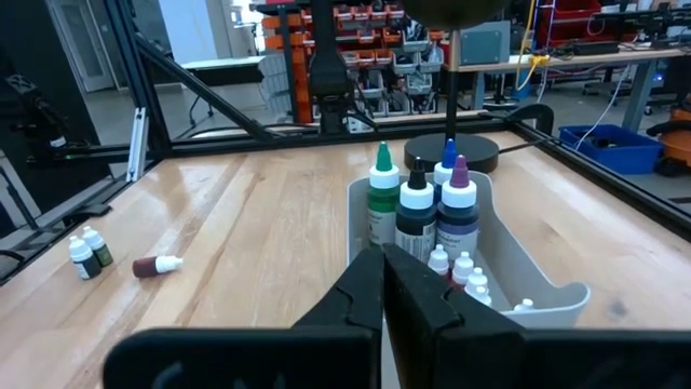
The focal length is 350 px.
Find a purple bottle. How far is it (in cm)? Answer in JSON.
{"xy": [457, 206], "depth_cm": 28.2}
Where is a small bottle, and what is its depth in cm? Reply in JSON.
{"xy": [92, 237], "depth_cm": 37.7}
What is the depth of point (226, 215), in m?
0.477
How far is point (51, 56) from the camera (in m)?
2.283
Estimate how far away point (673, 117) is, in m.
2.142
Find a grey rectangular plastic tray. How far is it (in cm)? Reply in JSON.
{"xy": [519, 282], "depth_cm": 27.0}
